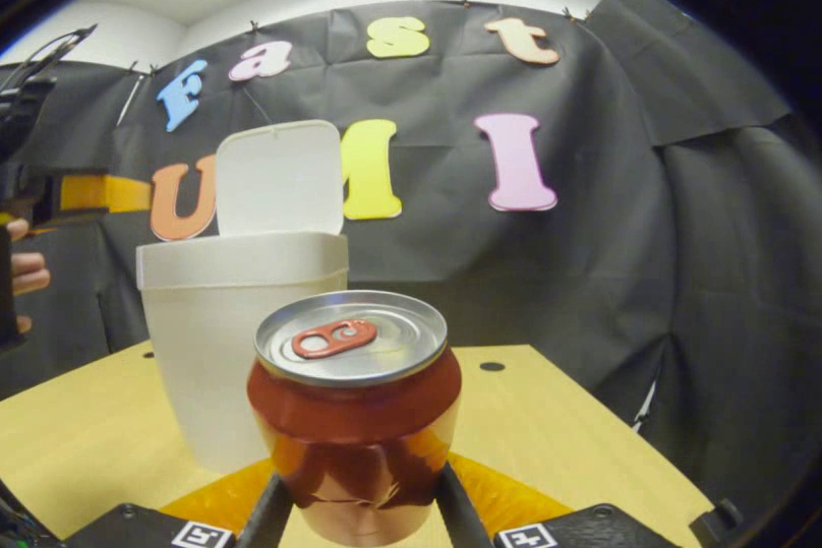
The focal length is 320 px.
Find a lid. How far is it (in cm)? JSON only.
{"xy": [350, 337], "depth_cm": 8.7}
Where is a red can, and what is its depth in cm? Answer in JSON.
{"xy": [354, 377], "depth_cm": 7.3}
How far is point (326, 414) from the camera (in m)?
0.075
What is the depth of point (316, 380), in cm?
7.3
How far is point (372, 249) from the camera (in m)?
0.751
